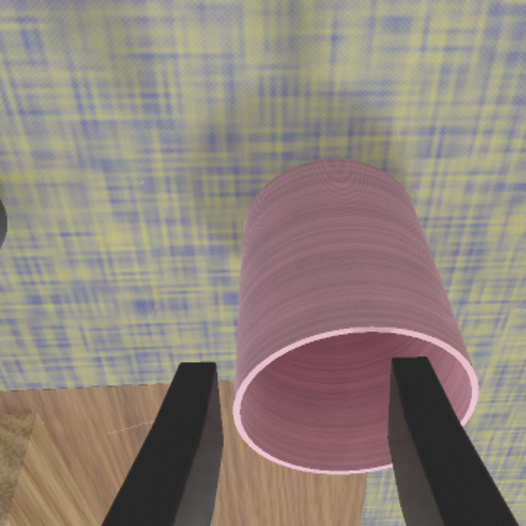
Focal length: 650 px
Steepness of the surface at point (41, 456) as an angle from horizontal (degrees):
90
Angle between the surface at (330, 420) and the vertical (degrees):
2
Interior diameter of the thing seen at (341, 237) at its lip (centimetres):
6.6
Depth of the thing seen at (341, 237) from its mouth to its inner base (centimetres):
7.7
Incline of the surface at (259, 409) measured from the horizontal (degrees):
89
